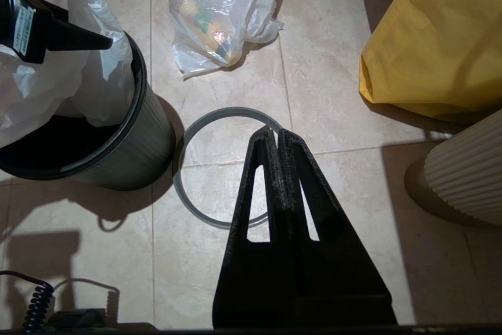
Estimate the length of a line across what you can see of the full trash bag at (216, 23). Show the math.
Actual span ≈ 23.6 cm
Endpoints: (172, 23), (280, 23)
Span in the image = 280 − 172 = 108 px
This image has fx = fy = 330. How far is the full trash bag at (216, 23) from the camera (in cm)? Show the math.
Depth = focal length × actual span ÷ span in the image = 330 × 23.6 ÷ 108 = 72.1 cm
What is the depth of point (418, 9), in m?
0.507
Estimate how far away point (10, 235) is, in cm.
66.2
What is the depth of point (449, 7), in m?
0.465
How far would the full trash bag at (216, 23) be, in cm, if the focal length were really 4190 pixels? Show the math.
Depth = focal length × actual span ÷ span in the image = 4190 × 23.6 ÷ 108 = 915.6 cm
